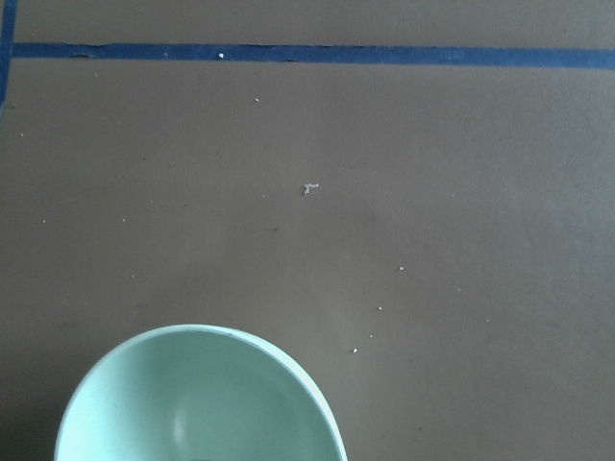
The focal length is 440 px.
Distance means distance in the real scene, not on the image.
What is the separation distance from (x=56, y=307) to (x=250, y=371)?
0.436 feet

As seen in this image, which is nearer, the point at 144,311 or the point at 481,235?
the point at 481,235

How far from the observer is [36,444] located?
0.887 feet

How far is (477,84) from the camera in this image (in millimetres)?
237

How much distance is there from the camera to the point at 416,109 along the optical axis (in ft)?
0.791

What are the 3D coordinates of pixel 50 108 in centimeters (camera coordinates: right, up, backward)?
(-16.2, 7.6, -27.8)

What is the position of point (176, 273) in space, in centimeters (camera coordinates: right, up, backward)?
(-7.7, -2.6, -26.0)

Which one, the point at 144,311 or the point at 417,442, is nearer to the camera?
the point at 417,442

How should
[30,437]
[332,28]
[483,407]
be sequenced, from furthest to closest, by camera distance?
[30,437] → [332,28] → [483,407]

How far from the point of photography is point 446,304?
0.771ft

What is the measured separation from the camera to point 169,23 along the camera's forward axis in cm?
26.7

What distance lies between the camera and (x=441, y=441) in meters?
0.232

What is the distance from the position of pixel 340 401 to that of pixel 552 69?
8.21 inches

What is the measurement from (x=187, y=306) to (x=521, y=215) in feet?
0.623

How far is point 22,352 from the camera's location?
274mm

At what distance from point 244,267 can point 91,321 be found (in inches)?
3.97

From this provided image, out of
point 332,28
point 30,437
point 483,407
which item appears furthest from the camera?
point 30,437

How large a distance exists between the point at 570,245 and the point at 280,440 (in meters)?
0.180

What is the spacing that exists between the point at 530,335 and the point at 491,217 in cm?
6.4

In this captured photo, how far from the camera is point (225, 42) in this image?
260 millimetres

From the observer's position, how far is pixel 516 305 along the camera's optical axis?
0.229 m

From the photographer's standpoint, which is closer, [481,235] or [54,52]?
[481,235]

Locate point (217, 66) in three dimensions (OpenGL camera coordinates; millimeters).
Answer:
(-53, 95, -261)
